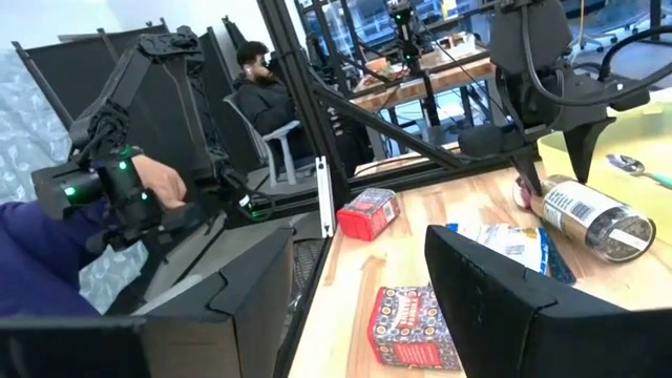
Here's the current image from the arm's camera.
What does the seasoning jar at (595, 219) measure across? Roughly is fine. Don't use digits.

Fifty millimetres.

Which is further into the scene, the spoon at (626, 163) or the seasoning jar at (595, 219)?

The spoon.

